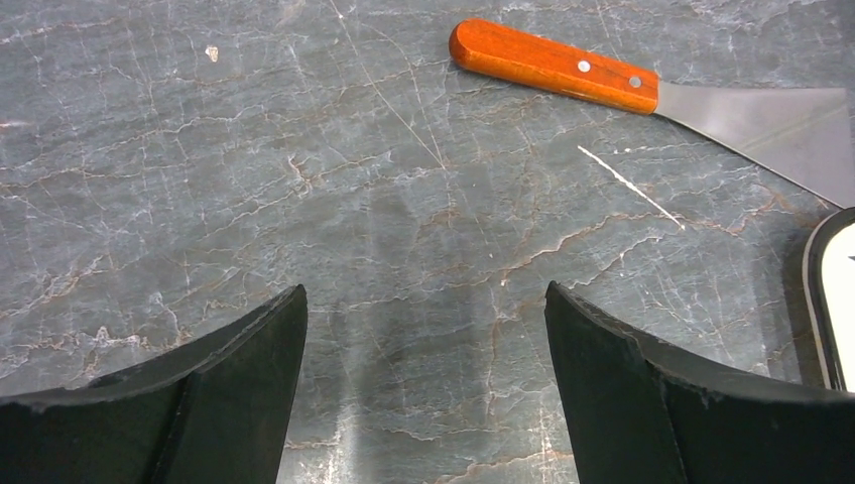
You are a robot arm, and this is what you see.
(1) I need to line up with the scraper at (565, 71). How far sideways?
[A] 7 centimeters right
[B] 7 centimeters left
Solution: A
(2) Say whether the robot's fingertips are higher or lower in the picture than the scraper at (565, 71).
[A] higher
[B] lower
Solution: B
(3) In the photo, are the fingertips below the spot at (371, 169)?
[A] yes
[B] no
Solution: A
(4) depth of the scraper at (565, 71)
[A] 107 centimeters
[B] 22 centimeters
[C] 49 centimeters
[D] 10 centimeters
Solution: B
